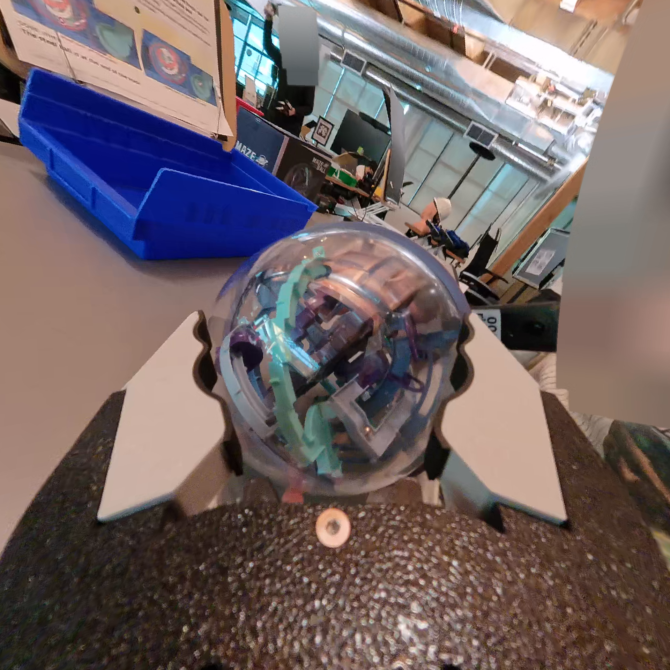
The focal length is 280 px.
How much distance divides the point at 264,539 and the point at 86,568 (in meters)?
0.031

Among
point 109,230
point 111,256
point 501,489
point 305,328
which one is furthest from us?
point 109,230

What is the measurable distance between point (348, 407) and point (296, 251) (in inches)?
3.10

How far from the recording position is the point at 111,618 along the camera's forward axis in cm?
4.0

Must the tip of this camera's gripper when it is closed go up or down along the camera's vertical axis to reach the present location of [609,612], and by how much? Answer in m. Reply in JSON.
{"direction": "down", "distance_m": 0.058}

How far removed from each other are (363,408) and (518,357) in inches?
10.23

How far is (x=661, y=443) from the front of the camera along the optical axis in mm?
213

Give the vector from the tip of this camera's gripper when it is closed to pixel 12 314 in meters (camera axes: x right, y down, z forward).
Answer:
(-0.218, 0.001, 0.037)

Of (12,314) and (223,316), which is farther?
(12,314)

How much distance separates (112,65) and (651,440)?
2.265 feet

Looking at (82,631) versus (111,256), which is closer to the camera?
(82,631)

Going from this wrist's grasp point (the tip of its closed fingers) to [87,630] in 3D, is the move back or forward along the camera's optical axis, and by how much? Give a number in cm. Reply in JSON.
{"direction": "back", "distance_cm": 11.3}

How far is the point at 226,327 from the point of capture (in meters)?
0.134

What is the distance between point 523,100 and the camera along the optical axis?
14.806 ft

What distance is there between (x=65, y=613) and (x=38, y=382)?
0.601 ft

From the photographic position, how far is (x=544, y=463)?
0.065 metres

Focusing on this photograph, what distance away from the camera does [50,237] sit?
10.33 inches

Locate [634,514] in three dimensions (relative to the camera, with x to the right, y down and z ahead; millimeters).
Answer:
(60, 36, 56)

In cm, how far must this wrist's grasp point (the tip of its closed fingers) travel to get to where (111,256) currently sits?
27.0

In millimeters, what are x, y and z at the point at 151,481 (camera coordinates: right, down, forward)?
(-40, 32, 61)

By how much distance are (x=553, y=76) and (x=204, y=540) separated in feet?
16.949

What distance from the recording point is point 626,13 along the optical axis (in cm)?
244.9

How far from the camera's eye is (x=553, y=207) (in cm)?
336.6

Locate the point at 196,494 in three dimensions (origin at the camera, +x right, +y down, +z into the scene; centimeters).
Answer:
(-3.0, 3.5, 6.2)

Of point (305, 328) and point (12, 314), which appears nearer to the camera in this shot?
point (305, 328)

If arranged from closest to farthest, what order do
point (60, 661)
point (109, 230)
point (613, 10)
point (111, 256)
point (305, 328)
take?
point (60, 661) → point (305, 328) → point (111, 256) → point (109, 230) → point (613, 10)

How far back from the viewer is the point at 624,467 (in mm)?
221
